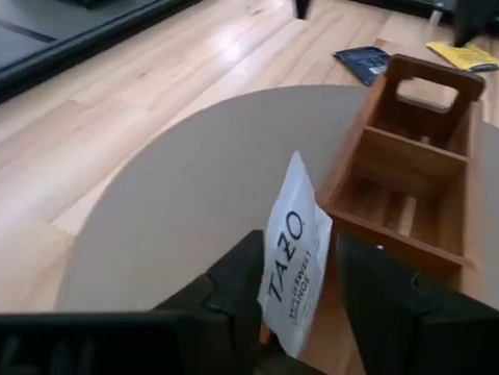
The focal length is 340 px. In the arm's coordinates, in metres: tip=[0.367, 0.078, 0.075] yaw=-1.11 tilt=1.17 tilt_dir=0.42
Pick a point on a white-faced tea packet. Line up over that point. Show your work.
White-faced tea packet: pixel (293, 255)
Going straight down, the gripper lands at: (303, 249)
Gap right in the picture ~ -0.004 m
Gap up in the picture ~ -0.005 m
Picture right, in the arm's axes = (cos(yaw), sin(yaw)) = (cos(-1.11), sin(-1.11)) = (0.445, -0.896)
Picture up, in the arm's axes = (-sin(yaw), cos(yaw)) = (0.896, 0.445)
Move = gap right * picture right + gap up * picture up = -0.004 * (0.445, -0.896) + (-0.005) * (0.896, 0.445) = (-0.006, 0.001) m
Goal = tip + move = (0.367, 0.078) + (-0.006, 0.001) = (0.361, 0.079) m
Length of the move = sqrt((-0.006)**2 + 0.001**2) = 0.006 m
Lined up to begin with (within 0.02 m)? 0.006 < 0.02, so yes
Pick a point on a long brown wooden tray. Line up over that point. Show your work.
Long brown wooden tray: pixel (410, 182)
Going straight down, the gripper lands at: (303, 249)
Gap right in the picture ~ 0.084 m
Gap up in the picture ~ 0.095 m
Picture right, in the arm's axes = (cos(yaw), sin(yaw)) = (cos(-1.11), sin(-1.11)) = (0.445, -0.896)
Picture up, in the arm's axes = (-sin(yaw), cos(yaw)) = (0.896, 0.445)
Move = gap right * picture right + gap up * picture up = 0.084 * (0.445, -0.896) + 0.095 * (0.896, 0.445) = (0.122, -0.033) m
Goal = tip + move = (0.367, 0.078) + (0.122, -0.033) = (0.489, 0.045) m
Length of the move = sqrt(0.122**2 + (-0.033)**2) = 0.126 m
Lined up to begin with (within 0.02 m)? 0.126 >= 0.02, so no
